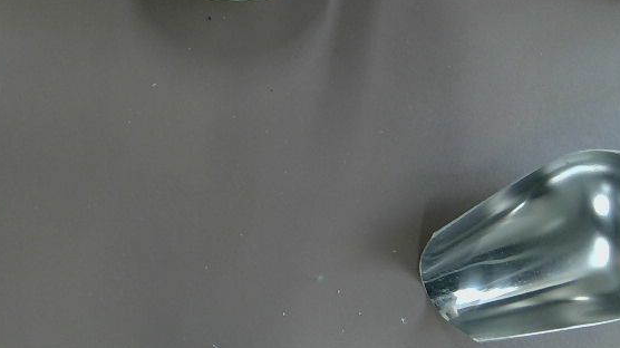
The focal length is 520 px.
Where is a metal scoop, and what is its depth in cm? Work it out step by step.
Position in the image: (543, 249)
Opposite edges: (527, 175), (551, 331)
Apparent size = √((551 - 527)² + (331 - 175)²) = 158 px
Real size ≈ 9.6 cm
Distance = focal length × real size / apparent size = 520 × 9.6 / 158 = 31.6 cm
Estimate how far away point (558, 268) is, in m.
0.310
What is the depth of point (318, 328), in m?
0.326
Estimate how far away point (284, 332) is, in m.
0.326
